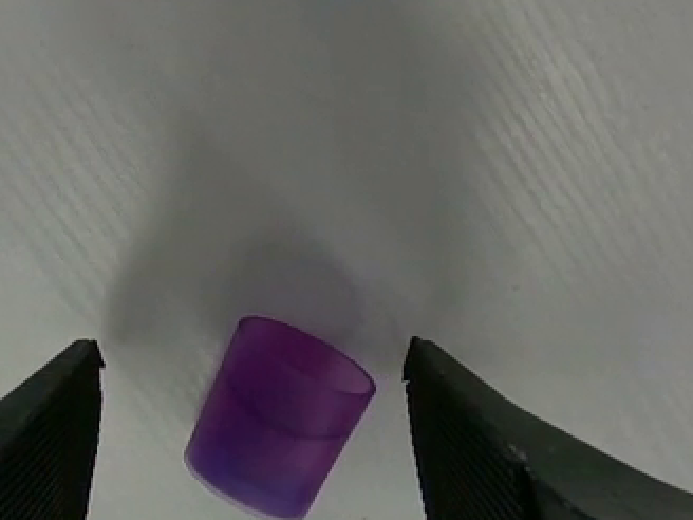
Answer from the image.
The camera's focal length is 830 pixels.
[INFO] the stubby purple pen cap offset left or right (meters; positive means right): +0.007
